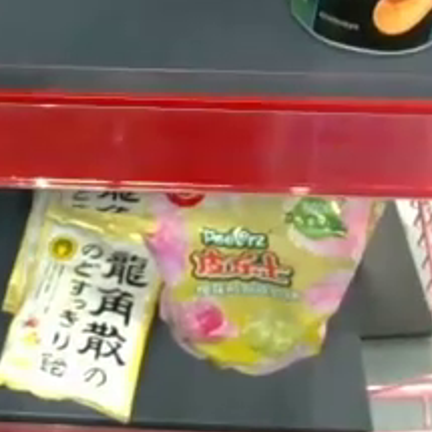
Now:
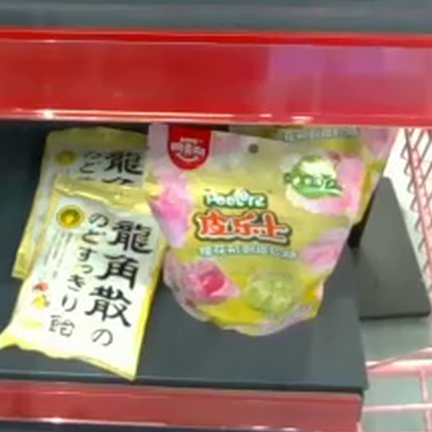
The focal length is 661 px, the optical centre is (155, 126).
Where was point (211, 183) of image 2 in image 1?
[210, 221]
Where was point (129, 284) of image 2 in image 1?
[124, 320]
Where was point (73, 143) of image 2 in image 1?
hidden
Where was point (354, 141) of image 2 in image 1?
hidden
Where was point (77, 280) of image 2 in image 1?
[69, 315]
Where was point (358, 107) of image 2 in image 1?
[369, 177]
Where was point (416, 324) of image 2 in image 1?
[419, 344]
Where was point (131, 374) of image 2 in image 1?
[125, 416]
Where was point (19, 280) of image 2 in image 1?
[9, 314]
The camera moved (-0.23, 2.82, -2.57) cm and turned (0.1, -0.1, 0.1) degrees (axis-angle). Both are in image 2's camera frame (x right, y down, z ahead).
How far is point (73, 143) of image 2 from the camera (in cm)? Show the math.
In image 1: hidden, so can't triangulate
Estimated depth ≈ 74.3 cm
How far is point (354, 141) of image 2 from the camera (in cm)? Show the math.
In image 1: hidden, so can't triangulate
Estimated depth ≈ 49.8 cm
